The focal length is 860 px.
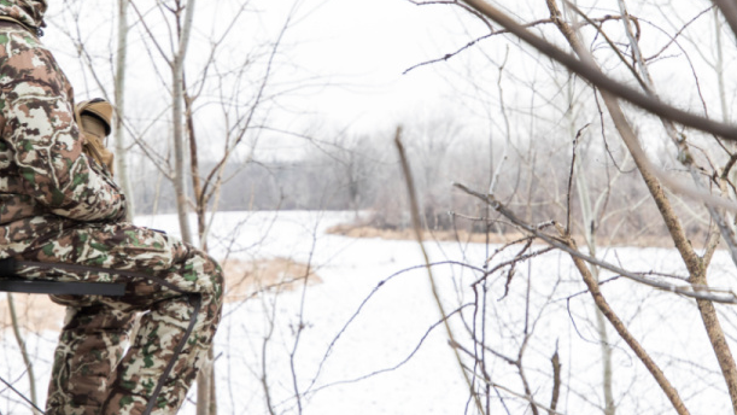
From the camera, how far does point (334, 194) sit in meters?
8.31

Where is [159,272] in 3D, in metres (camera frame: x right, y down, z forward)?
(-0.55, 0.17, 2.31)

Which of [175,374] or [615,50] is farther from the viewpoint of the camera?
[175,374]

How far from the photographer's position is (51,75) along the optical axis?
220cm

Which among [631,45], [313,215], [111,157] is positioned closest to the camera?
[631,45]

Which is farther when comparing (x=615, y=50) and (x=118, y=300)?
(x=118, y=300)

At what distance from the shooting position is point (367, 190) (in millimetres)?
8468

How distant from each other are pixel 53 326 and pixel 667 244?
35.2 ft

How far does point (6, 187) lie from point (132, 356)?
58 cm

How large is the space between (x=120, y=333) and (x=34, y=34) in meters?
0.87

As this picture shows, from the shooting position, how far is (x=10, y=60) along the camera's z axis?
2.14 meters

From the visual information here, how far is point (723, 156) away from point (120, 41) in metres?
6.74

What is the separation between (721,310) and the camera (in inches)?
428

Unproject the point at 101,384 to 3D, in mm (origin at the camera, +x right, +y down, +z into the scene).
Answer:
(-753, 500, 2489)

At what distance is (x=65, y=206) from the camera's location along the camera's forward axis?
219 centimetres

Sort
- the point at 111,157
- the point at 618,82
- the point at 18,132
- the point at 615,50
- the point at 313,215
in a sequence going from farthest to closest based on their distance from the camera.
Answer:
the point at 313,215 → the point at 111,157 → the point at 18,132 → the point at 615,50 → the point at 618,82

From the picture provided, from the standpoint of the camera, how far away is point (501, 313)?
11.0 meters

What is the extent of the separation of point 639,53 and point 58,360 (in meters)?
2.02

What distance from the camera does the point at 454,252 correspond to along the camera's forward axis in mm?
13947

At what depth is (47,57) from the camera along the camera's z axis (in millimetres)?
2216

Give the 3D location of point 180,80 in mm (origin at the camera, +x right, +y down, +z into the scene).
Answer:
(-1246, -848, 5771)

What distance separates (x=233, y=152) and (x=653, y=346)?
10.6 meters

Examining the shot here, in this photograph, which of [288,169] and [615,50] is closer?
[615,50]
